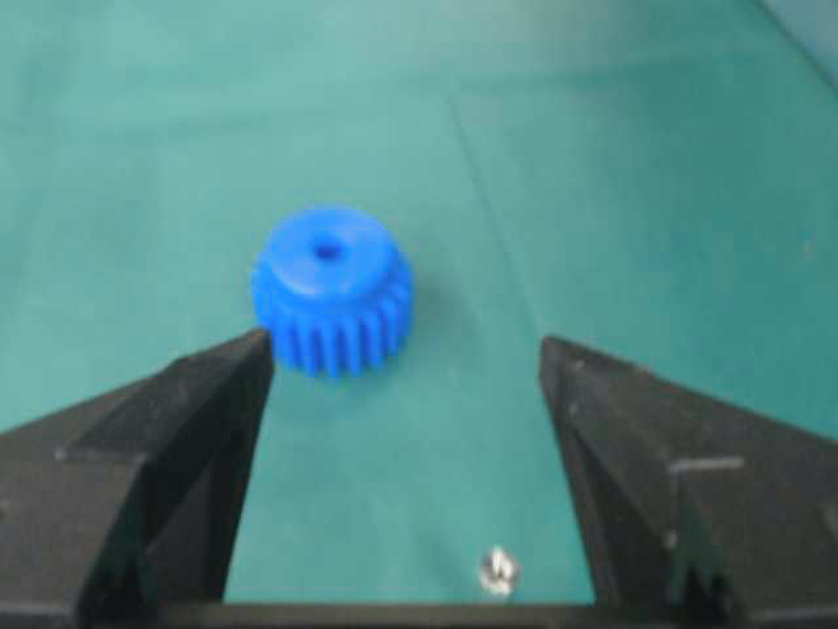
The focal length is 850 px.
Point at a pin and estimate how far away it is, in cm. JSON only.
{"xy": [499, 569], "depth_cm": 28.6}
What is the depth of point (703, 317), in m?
0.36
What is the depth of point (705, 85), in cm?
47.9
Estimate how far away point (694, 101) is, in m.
0.47
